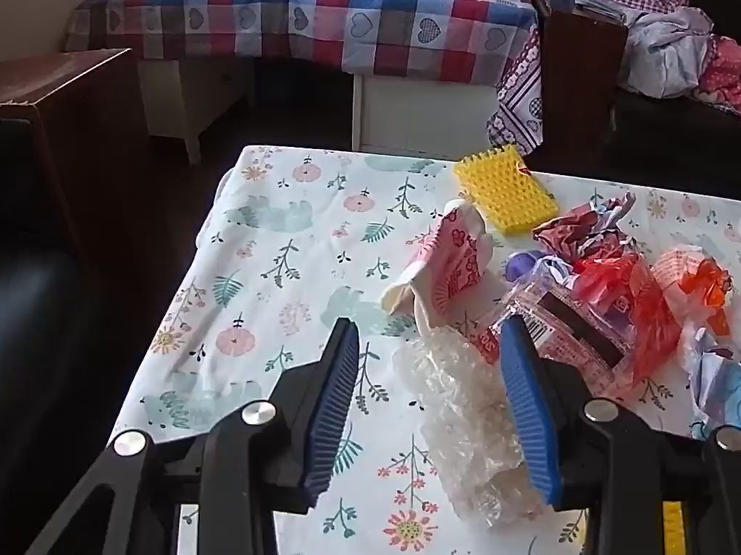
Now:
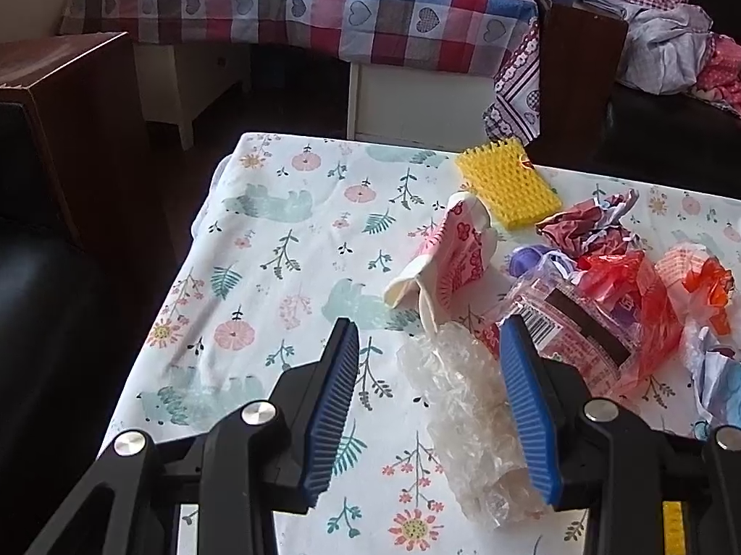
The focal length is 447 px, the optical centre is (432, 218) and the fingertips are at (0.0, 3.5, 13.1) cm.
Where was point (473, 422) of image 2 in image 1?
[463, 423]
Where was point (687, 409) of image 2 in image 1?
[684, 411]
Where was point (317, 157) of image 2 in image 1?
[317, 168]
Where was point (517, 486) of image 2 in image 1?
[509, 487]
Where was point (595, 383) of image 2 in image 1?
[591, 385]
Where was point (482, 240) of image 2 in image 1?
[478, 246]
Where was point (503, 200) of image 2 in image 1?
[500, 207]
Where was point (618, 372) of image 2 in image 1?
[612, 374]
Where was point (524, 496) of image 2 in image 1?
[517, 497]
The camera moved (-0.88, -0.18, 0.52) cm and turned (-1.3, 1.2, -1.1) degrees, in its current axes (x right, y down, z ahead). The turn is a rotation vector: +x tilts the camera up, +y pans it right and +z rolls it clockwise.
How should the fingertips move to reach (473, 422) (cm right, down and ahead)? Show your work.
Same point in image 1: (463, 423)
Lens distortion: noticeable, but triangulation still works here
With the camera's turn undone = (463, 423) rotated by (1.3, -1.2, 1.1) degrees = (450, 411)
Shift in x = 450 - 473 = -23 px
Pixels from centre = 450 - 432 = 18 px
Depth = (focal length * move right - pixels from centre * move ahead) / shift = (447 * (-0.88) - 18 * 0.52) / (-23) = (-393.36 - 9.36) / (-23) = -402.72 / (-23) = 17.5 cm
Right of the camera ~ 1.7 cm
Down from the camera ~ 8.7 cm
From the fingertips = (right, down, depth) - fingertips = (1.7, 8.7, 17.5) - (0.0, 3.5, 13.1) = (1.7, 5.2, 4.4) cm
Is that point where the fingertips would close? no
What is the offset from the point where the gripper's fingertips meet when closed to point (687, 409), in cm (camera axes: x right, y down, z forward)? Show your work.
Same point in image 1: (684, 411)
Lens distortion: too large to triangulate
Depth ~ 22.6 cm
Right of the camera ~ 15.9 cm
Down from the camera ~ 11.9 cm
From the fingertips = (right, down, depth) - fingertips = (15.9, 11.9, 22.6) - (0.0, 3.5, 13.1) = (15.9, 8.4, 9.5) cm
Is that point where the fingertips would close? no
